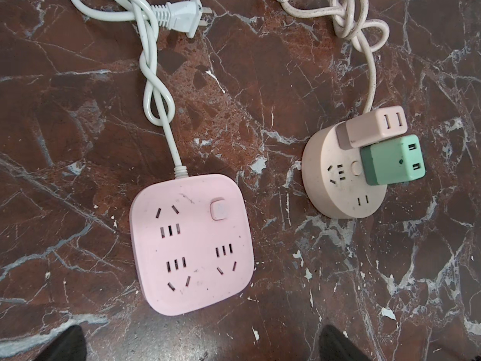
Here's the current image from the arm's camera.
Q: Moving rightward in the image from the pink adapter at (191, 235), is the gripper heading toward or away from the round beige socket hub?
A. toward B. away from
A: A.
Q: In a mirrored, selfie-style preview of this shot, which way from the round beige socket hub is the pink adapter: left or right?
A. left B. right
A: B.
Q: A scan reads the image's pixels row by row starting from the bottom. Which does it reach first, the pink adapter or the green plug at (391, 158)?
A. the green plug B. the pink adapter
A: B.
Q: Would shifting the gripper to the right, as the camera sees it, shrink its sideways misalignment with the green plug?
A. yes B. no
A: A.
